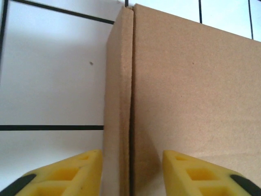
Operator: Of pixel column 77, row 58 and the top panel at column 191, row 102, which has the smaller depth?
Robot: the top panel at column 191, row 102
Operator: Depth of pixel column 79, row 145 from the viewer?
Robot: ~13.1 centimeters
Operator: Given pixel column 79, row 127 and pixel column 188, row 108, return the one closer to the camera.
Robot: pixel column 188, row 108
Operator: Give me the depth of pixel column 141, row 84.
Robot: ~9.7 centimeters
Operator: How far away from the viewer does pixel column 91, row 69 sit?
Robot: ~14.3 centimeters
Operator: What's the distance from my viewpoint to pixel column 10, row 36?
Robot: ~12.2 centimeters
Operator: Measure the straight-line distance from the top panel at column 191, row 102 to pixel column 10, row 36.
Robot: ~14.4 centimeters
